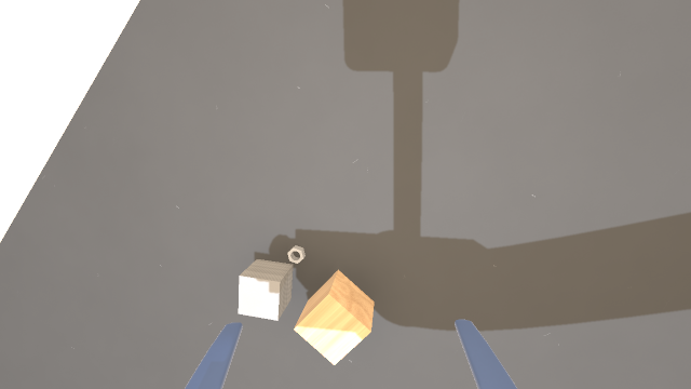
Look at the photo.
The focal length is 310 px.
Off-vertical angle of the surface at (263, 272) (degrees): 0°
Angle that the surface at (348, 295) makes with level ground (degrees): 90°
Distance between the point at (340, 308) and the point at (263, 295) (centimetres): 4.8cm
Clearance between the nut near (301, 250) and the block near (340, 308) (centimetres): 2.2cm
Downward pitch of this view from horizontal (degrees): 76°
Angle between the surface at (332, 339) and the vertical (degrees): 90°
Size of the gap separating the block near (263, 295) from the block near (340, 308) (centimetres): 1.2cm
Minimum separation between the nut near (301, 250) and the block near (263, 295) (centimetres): 0.4cm
